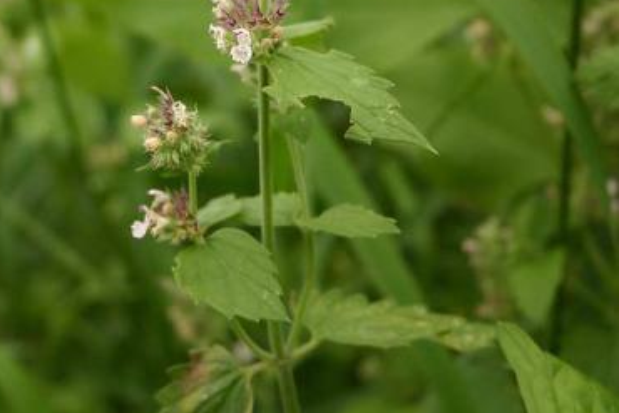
**Question:** Give me the range from the camera to the serrated leaf at (388, 323). (in metres)
**Answer:** about 0.375 meters

